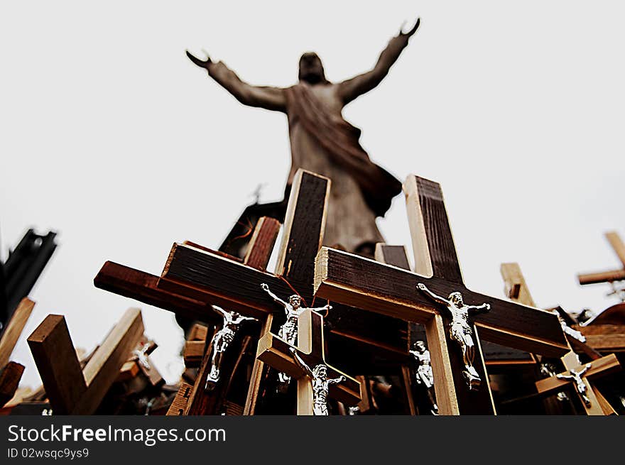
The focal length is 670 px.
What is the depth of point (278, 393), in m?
0.56
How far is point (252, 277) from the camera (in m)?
0.61
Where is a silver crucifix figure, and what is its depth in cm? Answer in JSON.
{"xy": [461, 329], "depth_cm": 56.4}
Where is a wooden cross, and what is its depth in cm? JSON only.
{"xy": [421, 307], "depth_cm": 57.2}
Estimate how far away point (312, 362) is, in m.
0.49
